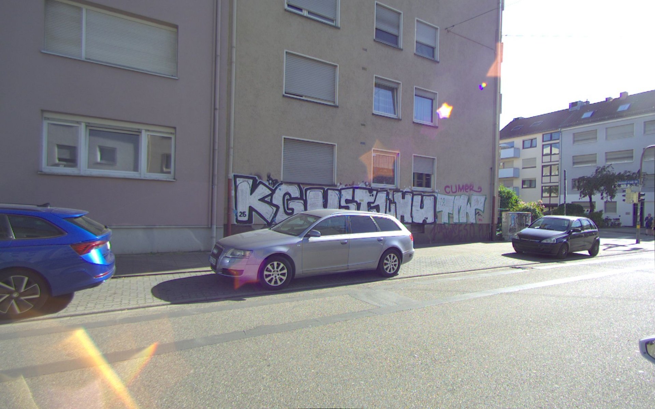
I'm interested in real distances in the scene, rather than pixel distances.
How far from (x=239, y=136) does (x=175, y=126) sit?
5.93 ft

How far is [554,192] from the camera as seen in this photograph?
156 feet

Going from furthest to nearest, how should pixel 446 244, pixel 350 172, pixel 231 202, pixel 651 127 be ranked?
pixel 651 127 → pixel 446 244 → pixel 350 172 → pixel 231 202

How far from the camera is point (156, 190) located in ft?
30.2

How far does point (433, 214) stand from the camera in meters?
14.6

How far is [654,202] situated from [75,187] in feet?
163

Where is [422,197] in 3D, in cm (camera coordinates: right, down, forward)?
(397, -37, 1438)

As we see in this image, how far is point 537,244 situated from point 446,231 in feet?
13.4

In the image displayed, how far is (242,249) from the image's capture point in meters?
6.15

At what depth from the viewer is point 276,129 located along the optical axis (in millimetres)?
11002

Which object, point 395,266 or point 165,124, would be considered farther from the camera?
point 165,124

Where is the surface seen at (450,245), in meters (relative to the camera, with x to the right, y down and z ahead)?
(4.77, 1.45, 13.27)

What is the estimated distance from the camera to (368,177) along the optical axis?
12906mm

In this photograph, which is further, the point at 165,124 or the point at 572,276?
the point at 165,124

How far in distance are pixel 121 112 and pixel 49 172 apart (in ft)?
7.02

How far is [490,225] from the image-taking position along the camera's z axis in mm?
16686

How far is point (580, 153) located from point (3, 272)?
173 feet

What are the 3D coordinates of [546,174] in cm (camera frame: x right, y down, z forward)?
(2943, -430, 4576)

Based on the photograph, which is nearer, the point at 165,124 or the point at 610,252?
the point at 165,124

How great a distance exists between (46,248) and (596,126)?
52005mm

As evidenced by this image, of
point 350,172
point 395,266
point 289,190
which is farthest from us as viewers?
point 350,172

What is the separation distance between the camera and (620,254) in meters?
12.6

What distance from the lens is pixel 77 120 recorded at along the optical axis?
845 cm
